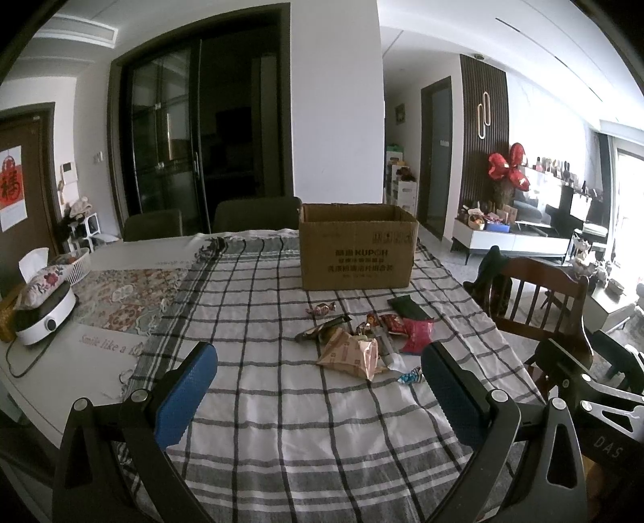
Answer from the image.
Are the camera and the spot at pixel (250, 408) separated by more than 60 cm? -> Nope.
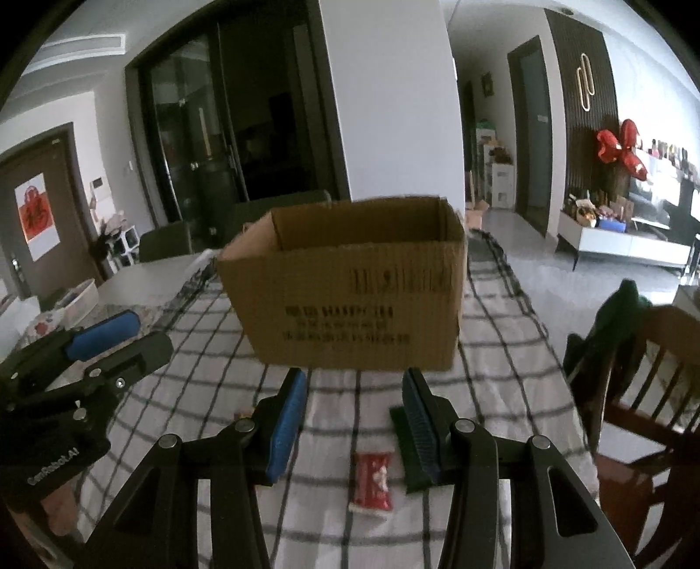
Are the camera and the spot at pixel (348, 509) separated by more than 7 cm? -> Yep.
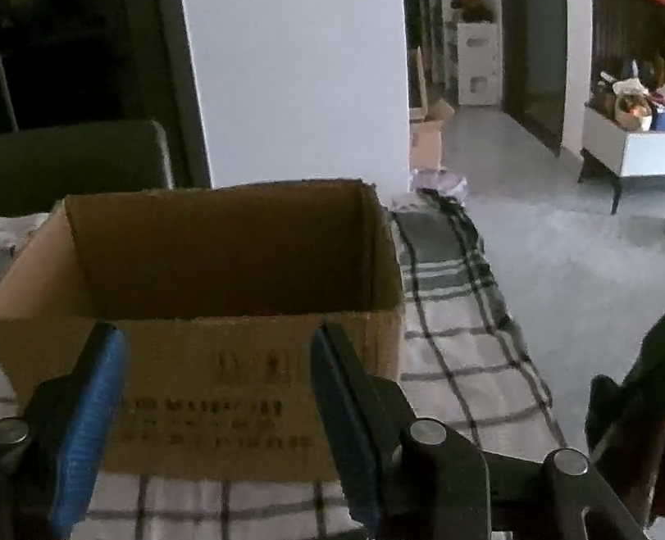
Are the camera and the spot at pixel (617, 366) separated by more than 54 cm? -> Yep.
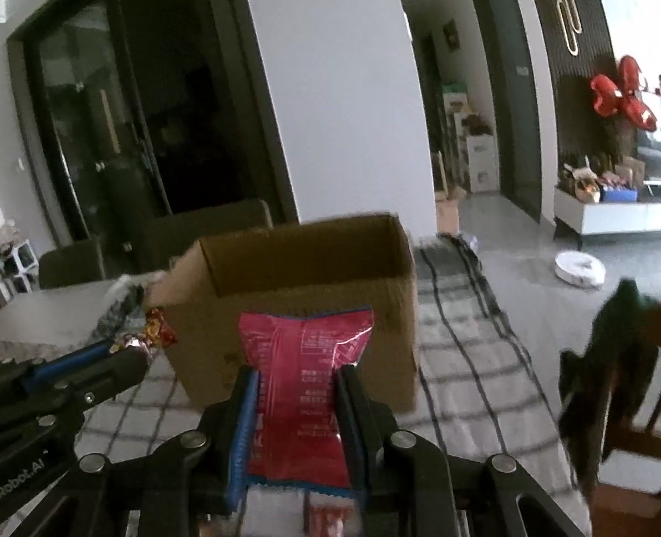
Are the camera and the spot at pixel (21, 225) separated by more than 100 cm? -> Yep.
